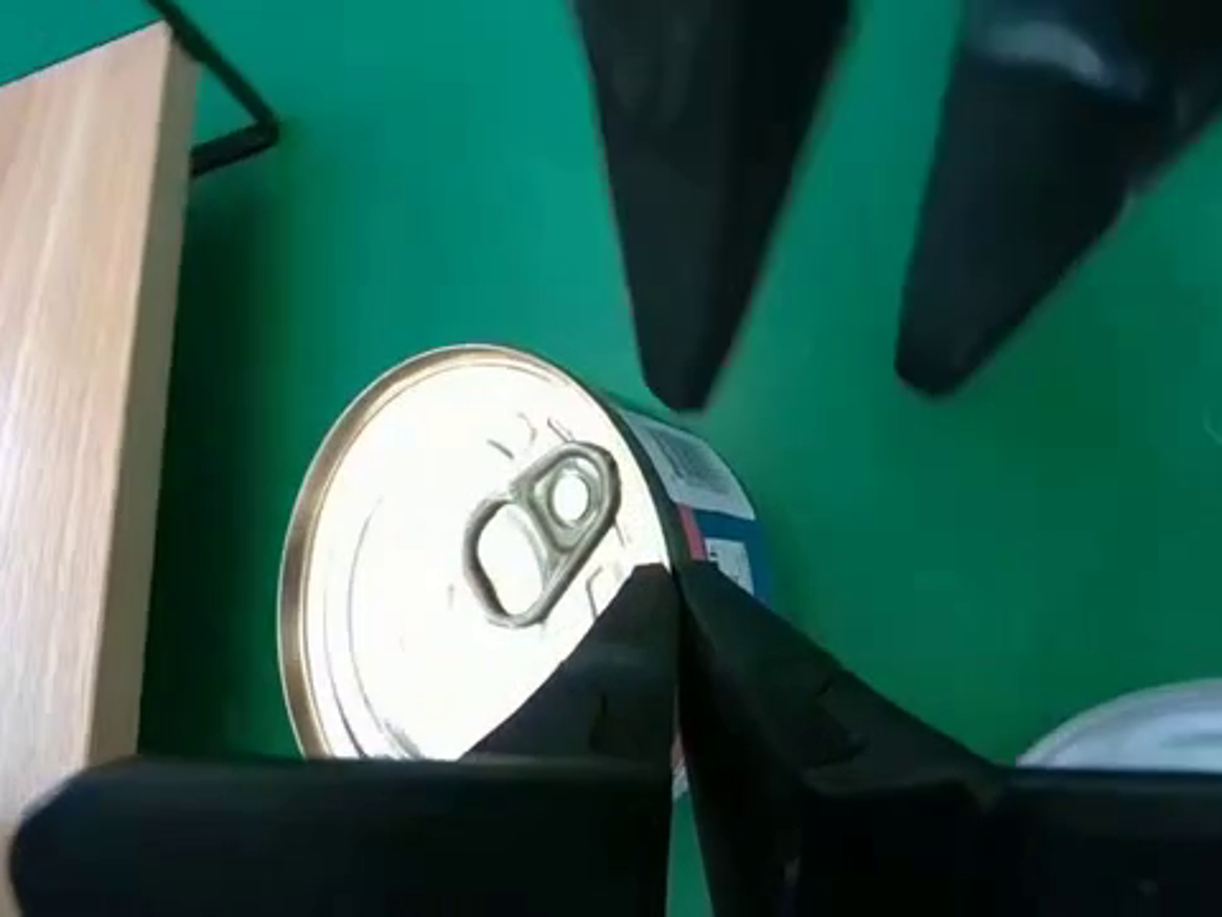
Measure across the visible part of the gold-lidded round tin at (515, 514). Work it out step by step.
Physical span ≈ 7.8 cm
Edge pixels: (281, 638), (675, 430)
Apparent span = √((675 - 281)² + (638 - 430)²) = 446 px
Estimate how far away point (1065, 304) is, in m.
0.175
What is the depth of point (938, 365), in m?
0.141
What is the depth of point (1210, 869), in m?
0.035
